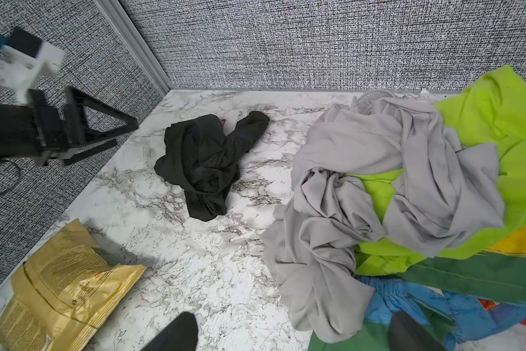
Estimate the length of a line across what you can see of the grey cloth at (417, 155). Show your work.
Actual size ≈ 14.4 cm
Edge pixels: (385, 214), (441, 115)
Size in pixels = sqrt((441 - 385)^2 + (214 - 115)^2) = 114 px
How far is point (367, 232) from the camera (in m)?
0.302
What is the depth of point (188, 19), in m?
0.621
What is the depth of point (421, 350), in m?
0.074
